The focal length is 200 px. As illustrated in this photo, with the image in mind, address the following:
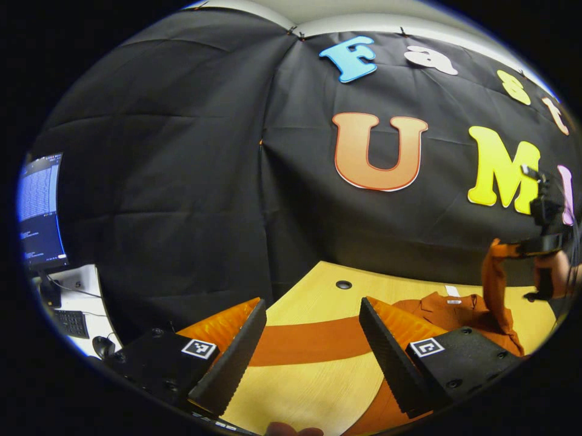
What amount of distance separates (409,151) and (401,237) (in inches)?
12.00

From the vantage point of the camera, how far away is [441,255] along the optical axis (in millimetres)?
466

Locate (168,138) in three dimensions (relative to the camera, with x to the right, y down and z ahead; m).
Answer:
(-0.442, -0.314, 0.526)

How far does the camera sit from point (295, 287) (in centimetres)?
51.6

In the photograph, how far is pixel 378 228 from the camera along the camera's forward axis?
0.556 m

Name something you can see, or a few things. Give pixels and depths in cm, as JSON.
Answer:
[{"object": "wooden table", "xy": [317, 290], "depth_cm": 50.3}, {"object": "orange garment", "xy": [450, 312], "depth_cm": 31.8}]

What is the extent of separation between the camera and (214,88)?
55.7cm

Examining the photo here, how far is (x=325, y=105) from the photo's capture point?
1.936 feet

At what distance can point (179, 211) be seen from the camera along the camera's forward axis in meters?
0.584

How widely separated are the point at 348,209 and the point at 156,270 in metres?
0.710

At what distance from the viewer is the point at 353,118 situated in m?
0.545

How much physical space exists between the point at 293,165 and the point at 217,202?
1.008 ft

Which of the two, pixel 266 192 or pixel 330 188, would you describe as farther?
pixel 266 192

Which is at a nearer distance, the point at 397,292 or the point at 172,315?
the point at 397,292

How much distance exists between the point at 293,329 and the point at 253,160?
0.639m

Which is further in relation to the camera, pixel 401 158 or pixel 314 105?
pixel 314 105

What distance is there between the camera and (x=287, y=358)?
259 millimetres

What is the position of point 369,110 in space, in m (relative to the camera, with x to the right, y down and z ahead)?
(0.248, -0.415, 0.517)
